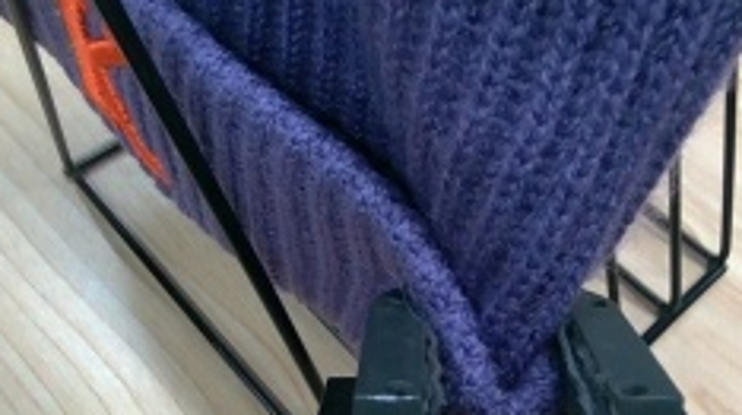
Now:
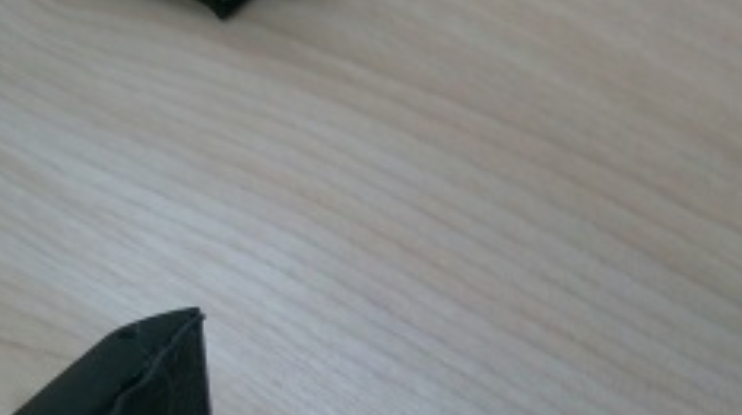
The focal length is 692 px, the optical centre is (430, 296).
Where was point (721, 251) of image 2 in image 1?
out of view
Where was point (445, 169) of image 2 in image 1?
out of view
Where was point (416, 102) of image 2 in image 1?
out of view
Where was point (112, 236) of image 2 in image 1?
out of view
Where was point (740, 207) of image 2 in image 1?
out of view
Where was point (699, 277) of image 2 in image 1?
out of view
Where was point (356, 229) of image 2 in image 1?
out of view
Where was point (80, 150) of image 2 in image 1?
out of view
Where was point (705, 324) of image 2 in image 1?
out of view
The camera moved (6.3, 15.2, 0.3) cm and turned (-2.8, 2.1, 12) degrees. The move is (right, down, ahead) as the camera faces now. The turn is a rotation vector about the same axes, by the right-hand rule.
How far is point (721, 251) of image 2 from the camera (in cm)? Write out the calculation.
Match in image 1: out of view, so can't triangulate
Depth ≈ 16.9 cm
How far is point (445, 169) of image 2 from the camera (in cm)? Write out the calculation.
Match in image 1: out of view, so can't triangulate
Depth ≈ 17.8 cm
